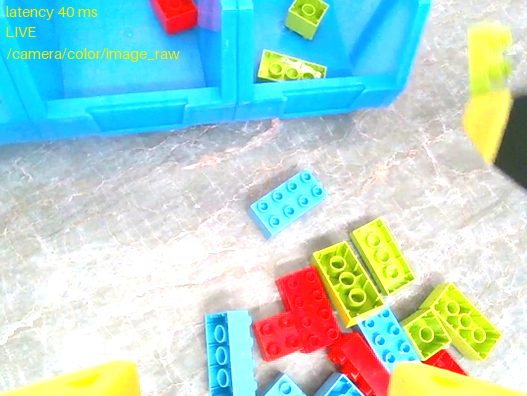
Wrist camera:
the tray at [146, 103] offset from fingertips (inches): 3.5 left, 1.4 up and 9.3 forward
